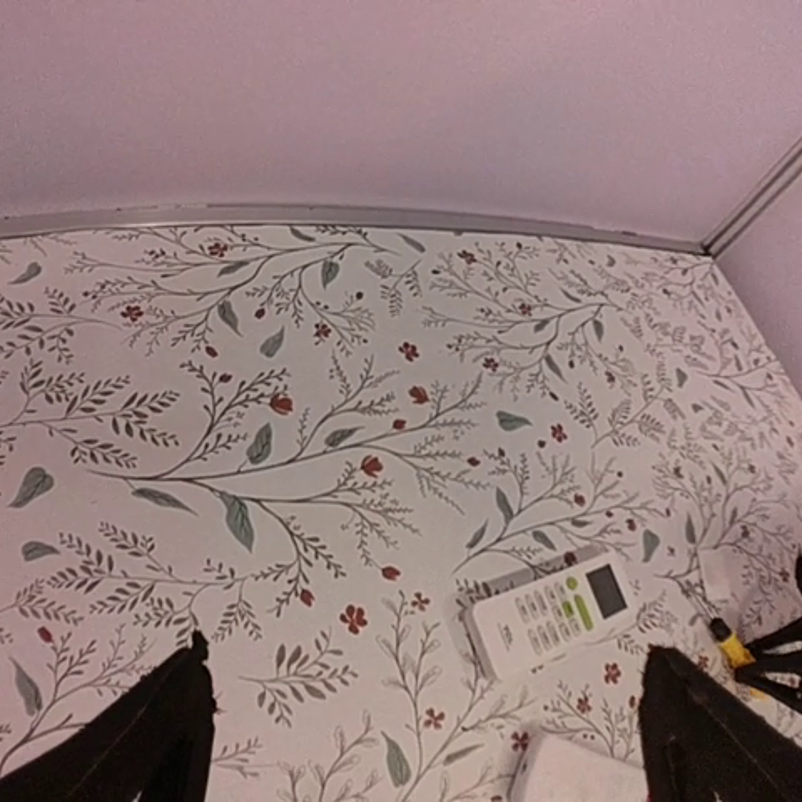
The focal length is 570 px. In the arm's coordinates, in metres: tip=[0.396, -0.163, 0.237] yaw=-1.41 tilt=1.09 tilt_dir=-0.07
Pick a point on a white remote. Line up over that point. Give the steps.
White remote: at (523, 627)
Where the gripper would land: (254, 707)
Offset right in the image ≈ 0.164 m
Offset up in the image ≈ 0.060 m
Image right, in the arm's axes = (cos(yaw), sin(yaw)) = (cos(-1.41), sin(-1.41)) = (0.160, -0.987)
Image up, in the arm's axes = (-sin(yaw), cos(yaw)) = (0.987, 0.160)
Move = offset right · image right + offset up · image up = 0.164 · (0.160, -0.987) + 0.060 · (0.987, 0.160) = (0.085, -0.152) m
Goal = tip + move = (0.396, -0.163) + (0.085, -0.152) = (0.481, -0.315) m
Distance to move = √(0.085² + (-0.152)²) = 0.174 m
Lined up already (within 0.02 m)? 0.174 ≥ 0.02, so no
